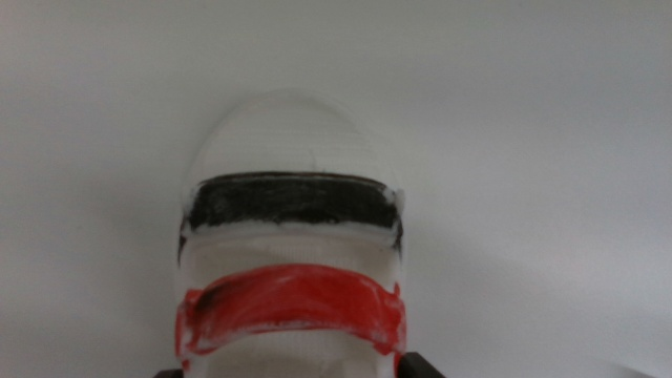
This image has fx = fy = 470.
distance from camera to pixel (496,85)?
144mm.

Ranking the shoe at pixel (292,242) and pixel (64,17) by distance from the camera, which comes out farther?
Pixel (64,17).

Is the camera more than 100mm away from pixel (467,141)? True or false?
True.

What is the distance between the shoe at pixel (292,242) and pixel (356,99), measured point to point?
53mm.

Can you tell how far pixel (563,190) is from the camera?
147mm.

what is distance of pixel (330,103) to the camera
143mm.

